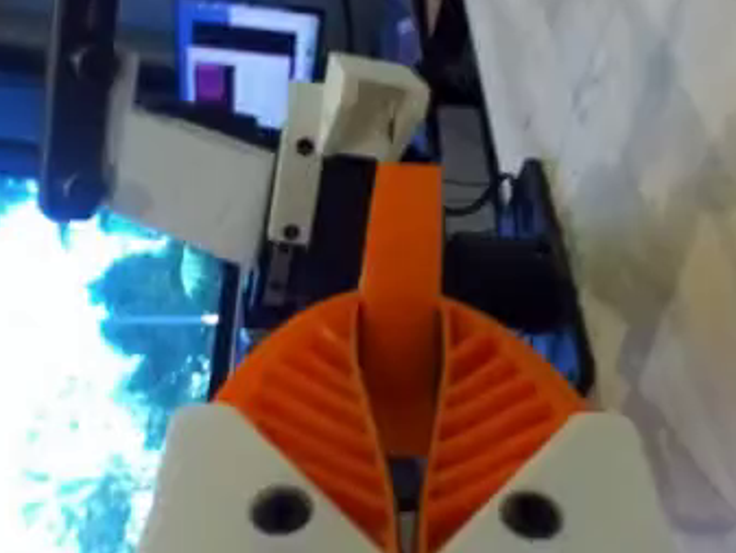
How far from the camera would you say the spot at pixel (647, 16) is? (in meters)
0.441 m
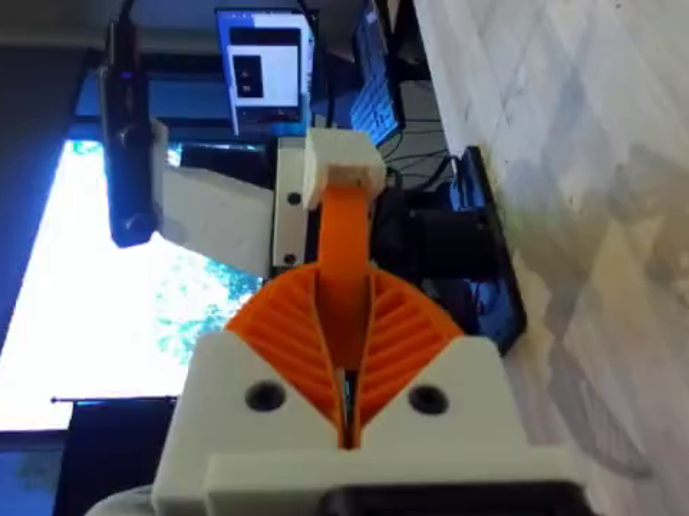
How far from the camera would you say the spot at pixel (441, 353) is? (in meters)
0.152 m
